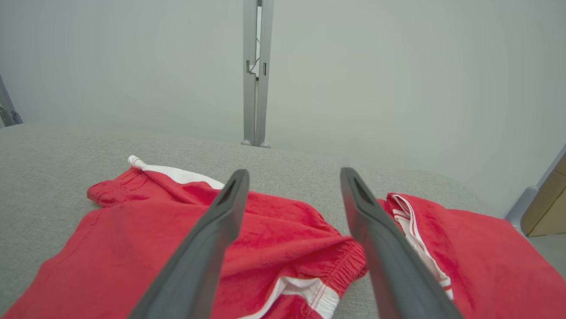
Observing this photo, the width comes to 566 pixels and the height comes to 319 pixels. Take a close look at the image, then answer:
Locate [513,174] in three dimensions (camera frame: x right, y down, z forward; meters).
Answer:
(0.776, 0.052, 0.732)

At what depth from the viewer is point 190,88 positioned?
75.1 centimetres

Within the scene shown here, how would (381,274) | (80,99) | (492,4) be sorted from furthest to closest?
(80,99) > (492,4) > (381,274)

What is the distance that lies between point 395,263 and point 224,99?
2.501 feet

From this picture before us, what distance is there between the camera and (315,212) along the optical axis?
0.269 m

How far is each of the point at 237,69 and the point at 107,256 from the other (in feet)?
2.007

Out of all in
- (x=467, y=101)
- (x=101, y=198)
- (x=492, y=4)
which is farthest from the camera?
(x=467, y=101)

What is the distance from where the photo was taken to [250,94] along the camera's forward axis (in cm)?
73.5

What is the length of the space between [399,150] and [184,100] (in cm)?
74.2

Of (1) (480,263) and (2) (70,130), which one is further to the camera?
(2) (70,130)

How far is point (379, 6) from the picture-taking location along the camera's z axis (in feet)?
1.890

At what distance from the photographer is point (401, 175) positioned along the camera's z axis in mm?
456

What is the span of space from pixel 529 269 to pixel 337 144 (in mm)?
564

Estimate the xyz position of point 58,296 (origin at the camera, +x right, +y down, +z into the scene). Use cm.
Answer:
(-19.4, 11.8, 18.8)

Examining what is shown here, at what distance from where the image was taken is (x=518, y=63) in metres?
0.584

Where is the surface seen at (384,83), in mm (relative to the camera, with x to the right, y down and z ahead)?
(300, -224, 661)

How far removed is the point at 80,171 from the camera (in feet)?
1.137

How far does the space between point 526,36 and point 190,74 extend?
95.5 cm

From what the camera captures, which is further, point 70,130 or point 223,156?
point 70,130

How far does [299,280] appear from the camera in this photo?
203 millimetres

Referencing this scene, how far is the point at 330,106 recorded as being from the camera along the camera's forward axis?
715 mm

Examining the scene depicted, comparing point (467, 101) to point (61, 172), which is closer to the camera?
point (61, 172)
